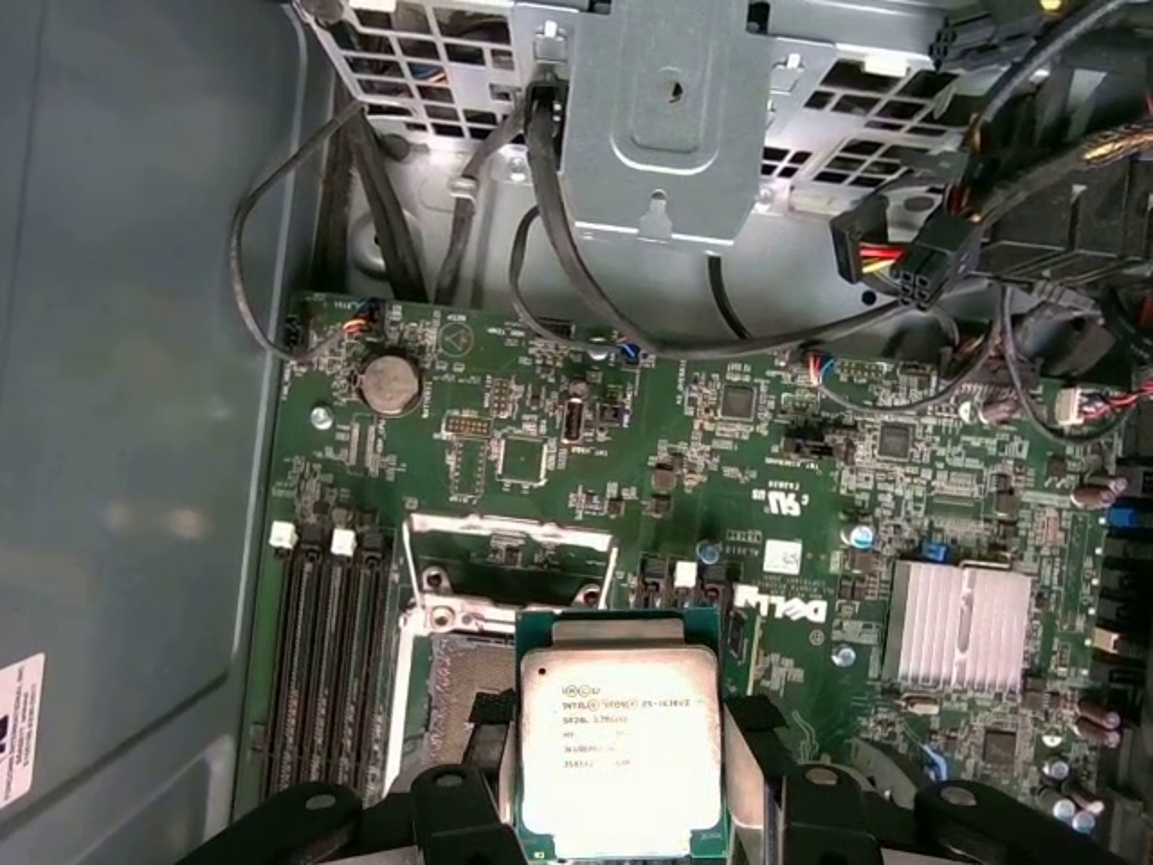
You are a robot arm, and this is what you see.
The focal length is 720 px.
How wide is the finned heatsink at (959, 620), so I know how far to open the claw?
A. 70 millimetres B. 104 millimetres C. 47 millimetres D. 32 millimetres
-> C. 47 millimetres
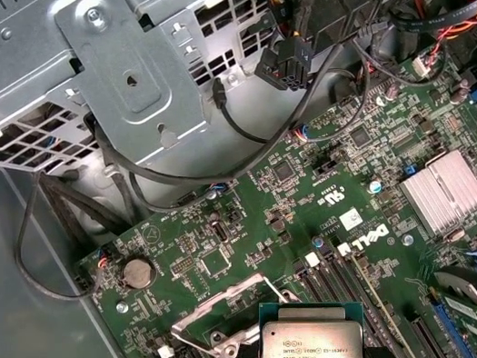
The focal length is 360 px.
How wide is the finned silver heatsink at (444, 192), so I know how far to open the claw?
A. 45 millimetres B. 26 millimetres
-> A. 45 millimetres
